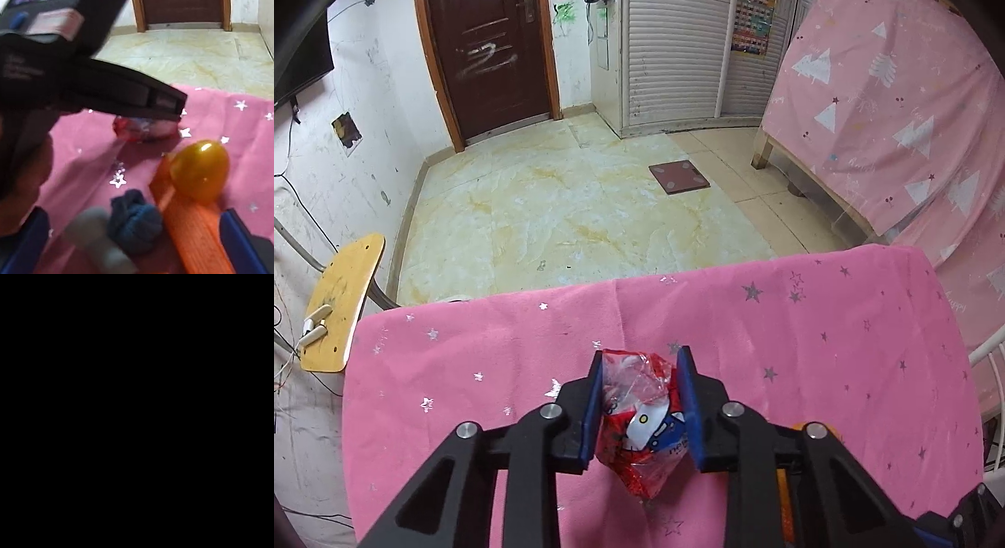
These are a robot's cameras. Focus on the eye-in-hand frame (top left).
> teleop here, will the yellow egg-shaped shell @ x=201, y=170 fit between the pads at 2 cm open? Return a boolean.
false
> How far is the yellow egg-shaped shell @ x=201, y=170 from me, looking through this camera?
roughly 16.0 cm
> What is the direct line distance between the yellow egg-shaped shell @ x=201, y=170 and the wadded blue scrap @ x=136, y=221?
roughly 5.2 cm
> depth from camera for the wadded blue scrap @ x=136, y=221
roughly 14.8 cm
